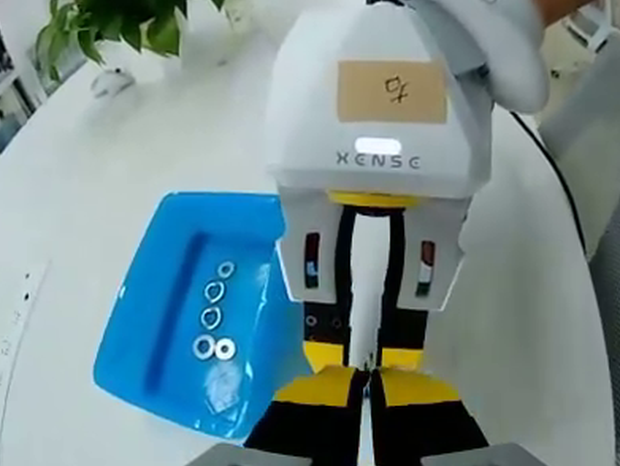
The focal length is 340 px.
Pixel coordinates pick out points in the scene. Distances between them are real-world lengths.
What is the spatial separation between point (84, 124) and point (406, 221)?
2.157ft

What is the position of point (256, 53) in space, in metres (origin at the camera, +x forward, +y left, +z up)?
(0.544, 0.109, 0.323)

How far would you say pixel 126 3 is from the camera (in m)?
0.37

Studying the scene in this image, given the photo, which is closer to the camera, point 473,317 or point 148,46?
point 473,317

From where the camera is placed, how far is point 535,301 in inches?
8.31

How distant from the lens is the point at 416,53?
6.9 centimetres

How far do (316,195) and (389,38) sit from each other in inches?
3.20

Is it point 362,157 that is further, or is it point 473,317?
point 473,317

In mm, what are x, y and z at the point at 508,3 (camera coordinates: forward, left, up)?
(56, -45, 56)

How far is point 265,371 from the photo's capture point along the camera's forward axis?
0.20 m

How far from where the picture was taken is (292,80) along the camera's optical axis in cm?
8.1

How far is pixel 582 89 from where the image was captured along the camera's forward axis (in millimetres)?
247

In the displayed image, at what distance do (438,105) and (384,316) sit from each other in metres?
0.11

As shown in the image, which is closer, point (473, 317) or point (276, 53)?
point (473, 317)

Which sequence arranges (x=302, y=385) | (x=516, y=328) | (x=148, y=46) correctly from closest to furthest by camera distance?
(x=302, y=385)
(x=516, y=328)
(x=148, y=46)

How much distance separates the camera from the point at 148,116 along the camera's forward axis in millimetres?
474

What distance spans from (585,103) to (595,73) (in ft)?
0.12

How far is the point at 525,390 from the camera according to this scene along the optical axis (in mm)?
176

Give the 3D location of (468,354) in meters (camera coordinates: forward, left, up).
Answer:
(0.203, -0.106, -0.086)

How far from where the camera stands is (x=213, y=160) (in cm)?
37.1

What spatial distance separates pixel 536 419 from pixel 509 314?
8.3 centimetres

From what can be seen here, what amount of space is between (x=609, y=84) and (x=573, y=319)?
0.25 meters

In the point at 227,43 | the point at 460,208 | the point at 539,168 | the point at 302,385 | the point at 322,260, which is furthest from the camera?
the point at 227,43
